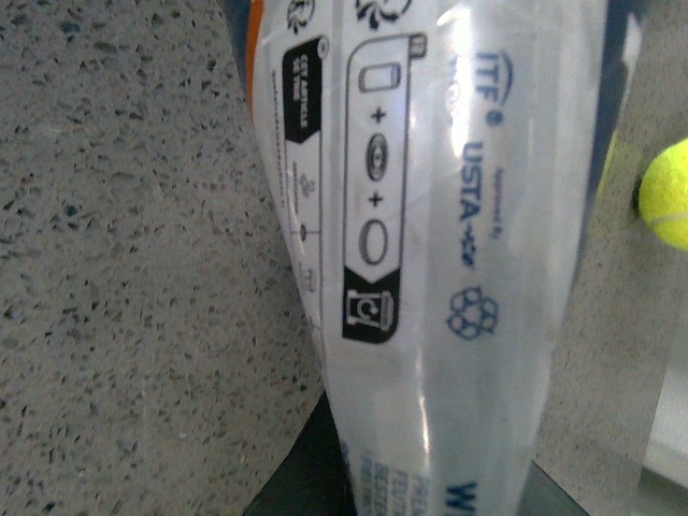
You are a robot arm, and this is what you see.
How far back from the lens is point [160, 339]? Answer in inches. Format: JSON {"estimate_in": 4.7}
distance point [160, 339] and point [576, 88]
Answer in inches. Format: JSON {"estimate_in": 4.5}
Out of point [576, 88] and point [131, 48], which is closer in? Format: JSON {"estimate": "point [576, 88]"}
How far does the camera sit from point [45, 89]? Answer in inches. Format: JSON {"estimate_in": 3.9}
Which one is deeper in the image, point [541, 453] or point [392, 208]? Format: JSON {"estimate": "point [541, 453]"}
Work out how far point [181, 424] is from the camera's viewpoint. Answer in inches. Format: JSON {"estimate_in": 5.0}
